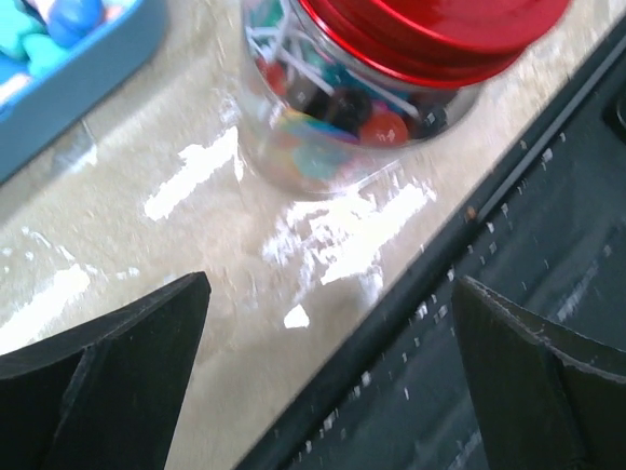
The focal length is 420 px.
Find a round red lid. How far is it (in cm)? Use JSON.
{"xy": [437, 22], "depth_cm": 7.5}
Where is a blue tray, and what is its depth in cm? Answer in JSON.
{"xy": [35, 116], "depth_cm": 14.4}
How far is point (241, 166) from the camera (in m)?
0.192
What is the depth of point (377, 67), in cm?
8.7
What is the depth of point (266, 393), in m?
0.184
